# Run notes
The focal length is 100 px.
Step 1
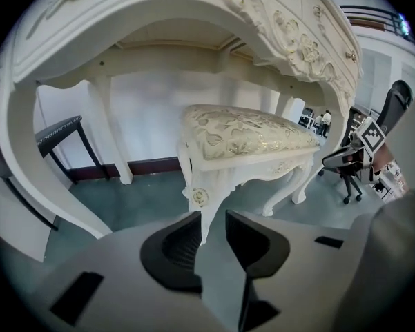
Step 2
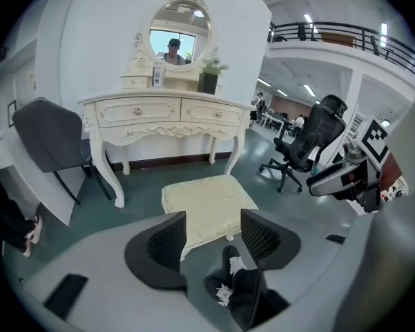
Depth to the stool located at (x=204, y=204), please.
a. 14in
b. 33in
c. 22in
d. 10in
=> a
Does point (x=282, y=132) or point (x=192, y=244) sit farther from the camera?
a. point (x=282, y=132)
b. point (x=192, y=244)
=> a
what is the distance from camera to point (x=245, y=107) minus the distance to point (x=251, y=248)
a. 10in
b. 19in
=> b
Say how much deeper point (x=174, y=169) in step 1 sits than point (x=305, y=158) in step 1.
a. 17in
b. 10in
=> a
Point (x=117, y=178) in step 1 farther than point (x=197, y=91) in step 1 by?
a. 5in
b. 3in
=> a
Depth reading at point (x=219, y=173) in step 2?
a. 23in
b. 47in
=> b
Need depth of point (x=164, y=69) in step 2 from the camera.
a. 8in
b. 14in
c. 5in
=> b
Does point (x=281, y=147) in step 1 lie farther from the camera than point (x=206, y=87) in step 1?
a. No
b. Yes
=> a
